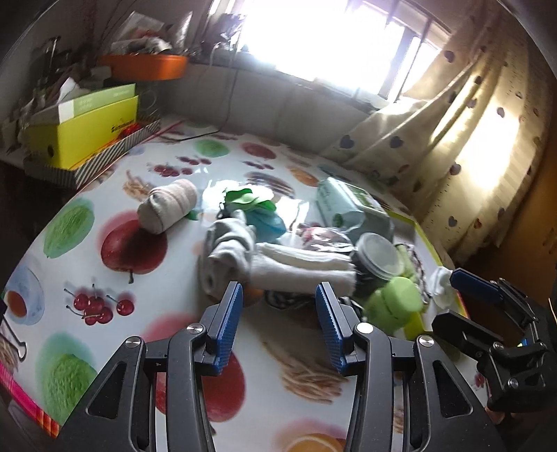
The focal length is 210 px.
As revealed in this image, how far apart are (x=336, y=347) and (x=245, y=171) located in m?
0.382

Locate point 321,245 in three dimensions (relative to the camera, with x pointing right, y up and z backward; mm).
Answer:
(54, -14, -257)

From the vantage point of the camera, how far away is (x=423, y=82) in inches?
17.64

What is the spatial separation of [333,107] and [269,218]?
544 mm

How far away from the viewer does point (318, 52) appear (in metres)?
0.499

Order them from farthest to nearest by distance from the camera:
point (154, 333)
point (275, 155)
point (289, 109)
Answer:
point (289, 109) → point (275, 155) → point (154, 333)

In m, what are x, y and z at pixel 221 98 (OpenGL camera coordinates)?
(-0.177, 0.433, -0.573)

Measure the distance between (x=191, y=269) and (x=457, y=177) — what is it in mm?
1000

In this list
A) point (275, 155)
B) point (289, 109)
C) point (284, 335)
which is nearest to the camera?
point (284, 335)

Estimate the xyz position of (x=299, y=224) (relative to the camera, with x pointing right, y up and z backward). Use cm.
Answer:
(3.4, 1.5, -33.4)

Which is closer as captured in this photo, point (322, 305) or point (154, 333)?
point (322, 305)

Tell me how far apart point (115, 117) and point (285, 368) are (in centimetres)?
56.2

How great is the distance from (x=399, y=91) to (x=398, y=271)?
0.667m

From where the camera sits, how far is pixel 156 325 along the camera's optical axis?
156mm

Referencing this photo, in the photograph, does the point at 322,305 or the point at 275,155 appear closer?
the point at 322,305

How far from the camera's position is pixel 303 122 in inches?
24.83

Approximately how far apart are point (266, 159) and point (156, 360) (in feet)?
1.595

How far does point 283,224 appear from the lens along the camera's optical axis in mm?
272

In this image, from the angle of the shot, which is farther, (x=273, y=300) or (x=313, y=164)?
(x=313, y=164)

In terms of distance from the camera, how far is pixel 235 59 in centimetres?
51.1

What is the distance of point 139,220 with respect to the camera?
0.682ft

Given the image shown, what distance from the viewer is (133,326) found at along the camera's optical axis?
14.6 centimetres

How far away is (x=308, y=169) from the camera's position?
52.2 cm
